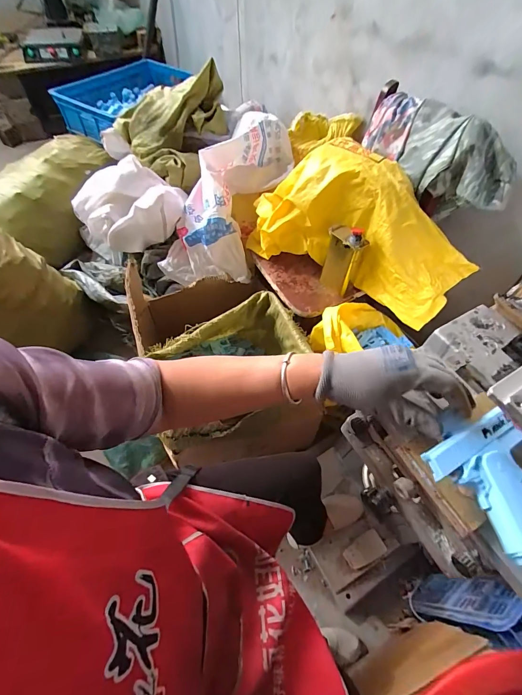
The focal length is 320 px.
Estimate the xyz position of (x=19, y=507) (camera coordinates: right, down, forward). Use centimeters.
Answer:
(-15.0, 9.8, 20.3)

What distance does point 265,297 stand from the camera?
0.955 meters

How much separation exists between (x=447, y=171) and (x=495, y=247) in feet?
1.157

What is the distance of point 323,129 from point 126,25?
178.6 cm

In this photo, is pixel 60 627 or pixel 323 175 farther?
pixel 323 175

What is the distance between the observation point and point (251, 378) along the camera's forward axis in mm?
360

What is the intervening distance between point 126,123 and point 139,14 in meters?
1.236

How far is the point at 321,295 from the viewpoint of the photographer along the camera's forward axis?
108.0 cm

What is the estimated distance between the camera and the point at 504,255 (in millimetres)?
998

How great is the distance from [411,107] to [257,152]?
1.756 feet

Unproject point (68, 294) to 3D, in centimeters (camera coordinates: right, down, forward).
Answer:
(-72.2, -20.7, 118.9)

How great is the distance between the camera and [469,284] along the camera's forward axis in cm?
109.1

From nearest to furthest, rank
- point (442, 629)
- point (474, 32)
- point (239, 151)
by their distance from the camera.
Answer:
1. point (442, 629)
2. point (474, 32)
3. point (239, 151)

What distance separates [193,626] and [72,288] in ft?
3.998

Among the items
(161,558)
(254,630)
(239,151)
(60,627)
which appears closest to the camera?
(60,627)

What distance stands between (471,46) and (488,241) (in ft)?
1.800

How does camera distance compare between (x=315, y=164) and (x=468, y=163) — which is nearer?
(x=468, y=163)

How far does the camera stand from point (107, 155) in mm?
1487

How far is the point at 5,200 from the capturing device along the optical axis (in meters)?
1.265

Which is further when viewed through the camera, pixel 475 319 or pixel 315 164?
pixel 315 164

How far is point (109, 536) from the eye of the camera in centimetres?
25.4

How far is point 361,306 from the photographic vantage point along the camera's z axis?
1038 millimetres

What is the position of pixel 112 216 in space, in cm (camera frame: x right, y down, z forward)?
(-57.3, -51.4, 121.2)
